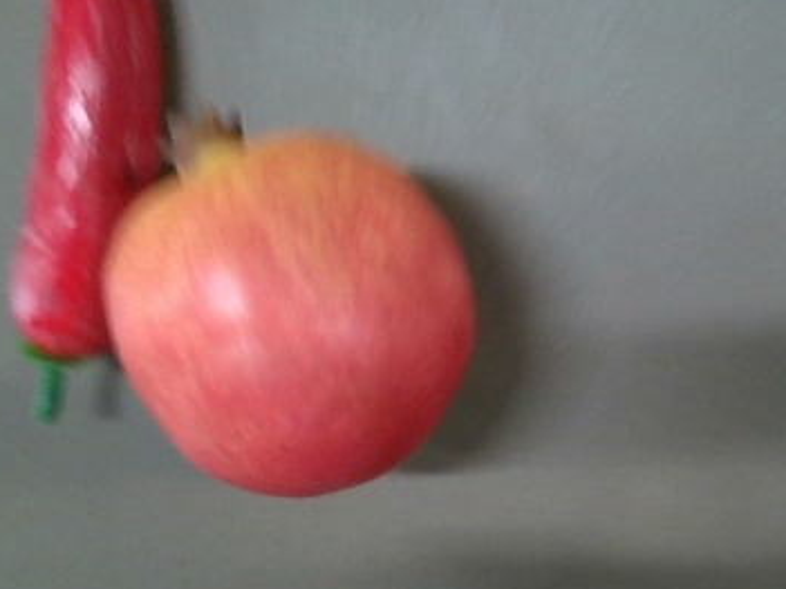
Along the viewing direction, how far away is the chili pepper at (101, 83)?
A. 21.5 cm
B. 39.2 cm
A
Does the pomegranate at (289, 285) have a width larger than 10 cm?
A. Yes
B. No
B
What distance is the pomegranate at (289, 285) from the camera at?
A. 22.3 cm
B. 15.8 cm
B
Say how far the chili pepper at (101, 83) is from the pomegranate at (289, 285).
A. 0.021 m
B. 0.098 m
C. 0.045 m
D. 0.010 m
B
